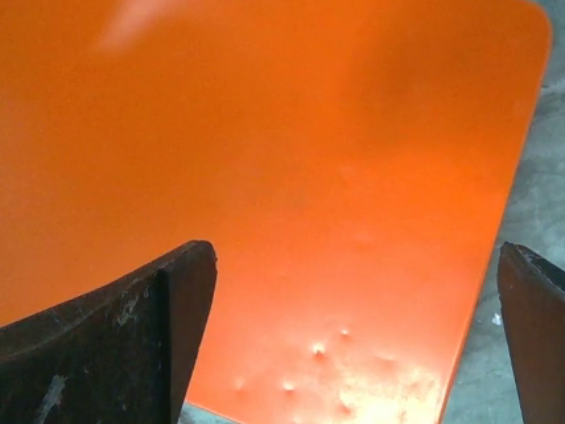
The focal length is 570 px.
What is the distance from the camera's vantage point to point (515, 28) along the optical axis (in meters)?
0.189

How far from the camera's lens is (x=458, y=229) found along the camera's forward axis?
0.690 feet

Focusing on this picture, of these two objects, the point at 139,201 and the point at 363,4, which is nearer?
the point at 363,4

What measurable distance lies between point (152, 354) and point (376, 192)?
0.125 metres

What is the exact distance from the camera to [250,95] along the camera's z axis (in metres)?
0.233

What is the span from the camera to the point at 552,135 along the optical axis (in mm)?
250

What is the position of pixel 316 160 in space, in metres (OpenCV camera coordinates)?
(0.014, -0.020, 0.228)

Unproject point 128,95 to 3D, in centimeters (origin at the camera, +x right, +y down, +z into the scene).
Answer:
(-6.4, -5.0, 25.4)

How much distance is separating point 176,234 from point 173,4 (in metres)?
0.096

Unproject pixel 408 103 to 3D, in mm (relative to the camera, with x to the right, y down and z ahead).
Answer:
(47, -41, 209)

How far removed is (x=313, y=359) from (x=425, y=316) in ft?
0.172

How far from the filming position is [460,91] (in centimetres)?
20.1

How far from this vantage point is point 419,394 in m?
0.228

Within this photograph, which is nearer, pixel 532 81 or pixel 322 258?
pixel 532 81

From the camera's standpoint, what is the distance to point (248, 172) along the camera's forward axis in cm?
24.0

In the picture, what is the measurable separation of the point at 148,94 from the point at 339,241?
0.334 ft

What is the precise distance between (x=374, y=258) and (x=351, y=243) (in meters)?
0.011

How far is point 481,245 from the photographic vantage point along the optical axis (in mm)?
208

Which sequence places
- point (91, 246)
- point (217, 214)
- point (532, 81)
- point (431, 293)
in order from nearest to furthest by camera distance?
point (532, 81)
point (431, 293)
point (217, 214)
point (91, 246)

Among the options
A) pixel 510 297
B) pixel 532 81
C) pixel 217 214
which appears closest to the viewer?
pixel 510 297

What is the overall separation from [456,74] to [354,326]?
10.8 cm

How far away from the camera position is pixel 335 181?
8.90 inches

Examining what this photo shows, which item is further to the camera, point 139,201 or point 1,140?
point 1,140
